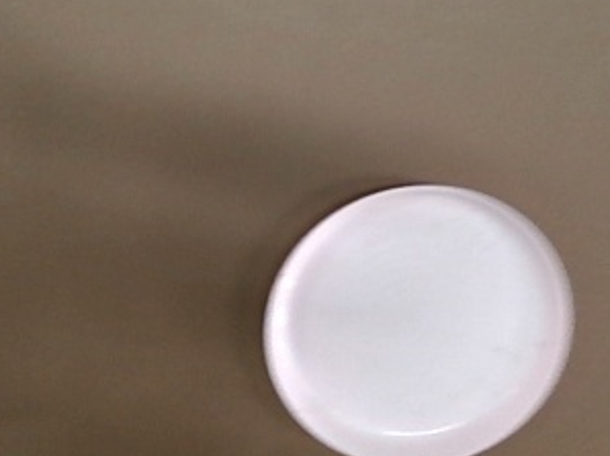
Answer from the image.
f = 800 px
Q1. Estimate how far the point at <93, 121> lies from the pink plate at <418, 326> in the physical scene. Tell me briefly.
A1. Approximately 0.234 m.

Q2. What's the distance to the pink plate at <418, 326> from the camera position? Tell me briefly.
A2. Around 0.498 m.

Q3. Checking: how far is the point at <306, 234> from my camera right now? Tell me briefly.
A3. 0.484 m from the camera.

Q4. At what distance from the camera does the point at <594, 219> appear? Tell me briefly.
A4. That's 0.488 m.

Q5. camera to the point at <385, 230> distance pls
Tell me briefly.
A5. Somewhere near 0.481 m.

Q6. depth from camera for the point at <183, 199>
Tell me briefly.
A6. I'd estimate 0.476 m.

Q7. How far does the point at <17, 450> lie from the point of view of this shot? Tell me briefly.
A7. The camera is 0.516 m from the point at <17, 450>.

Q8. At what distance from the camera does the point at <191, 354> appear? Tell me briefly.
A8. Close to 0.502 m.

